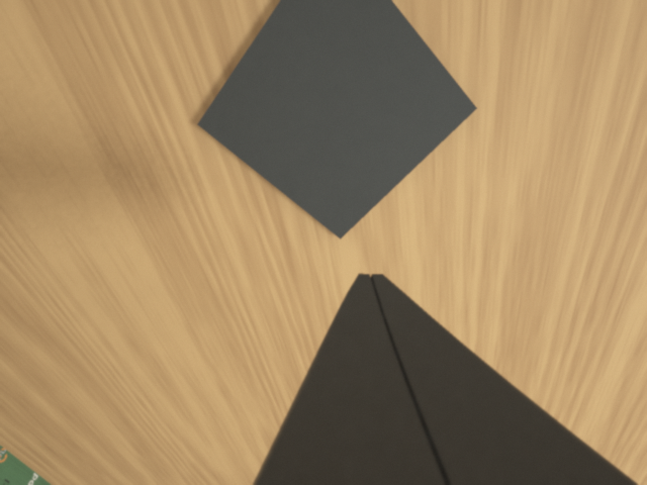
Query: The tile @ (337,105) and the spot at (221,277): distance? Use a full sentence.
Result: As the crow flies, the tile @ (337,105) to the spot at (221,277) is 13.6 cm.
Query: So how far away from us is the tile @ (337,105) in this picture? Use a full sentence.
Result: The z-distance from the camera to the tile @ (337,105) is 16.0 cm.
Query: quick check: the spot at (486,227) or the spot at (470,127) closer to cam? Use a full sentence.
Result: Weighing the spot at (486,227) against the spot at (470,127) for camera distance, the nearer is the spot at (470,127).
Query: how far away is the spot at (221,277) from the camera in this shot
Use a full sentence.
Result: From where the picture was taken, the spot at (221,277) is about 21.8 cm away.
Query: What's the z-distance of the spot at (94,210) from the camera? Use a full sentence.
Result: The camera is separated from the spot at (94,210) by 19.1 cm.
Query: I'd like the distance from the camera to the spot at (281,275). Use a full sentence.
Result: The spot at (281,275) lies at roughly 21.8 cm from the camera.
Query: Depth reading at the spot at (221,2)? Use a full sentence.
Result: Measured from the camera, the spot at (221,2) is 14.3 cm away.
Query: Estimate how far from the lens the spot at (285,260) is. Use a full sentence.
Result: The camera sees the spot at (285,260) at a depth of 21.2 cm.
